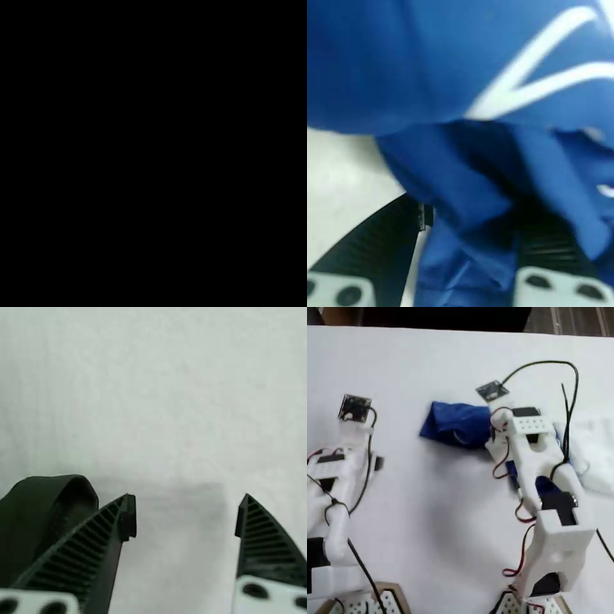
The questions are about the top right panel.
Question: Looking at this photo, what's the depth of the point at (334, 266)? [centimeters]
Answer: That's 8.1 centimeters.

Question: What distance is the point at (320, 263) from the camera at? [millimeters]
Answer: I'd say 82 millimeters.

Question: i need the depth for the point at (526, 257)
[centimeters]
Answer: It's 8.7 centimeters away.

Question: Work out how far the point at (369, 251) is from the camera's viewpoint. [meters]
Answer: It's about 0.089 meters away.

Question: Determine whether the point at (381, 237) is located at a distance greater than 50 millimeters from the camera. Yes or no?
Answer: Yes

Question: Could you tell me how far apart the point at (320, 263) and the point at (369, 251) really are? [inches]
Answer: 0.6 inches or so.

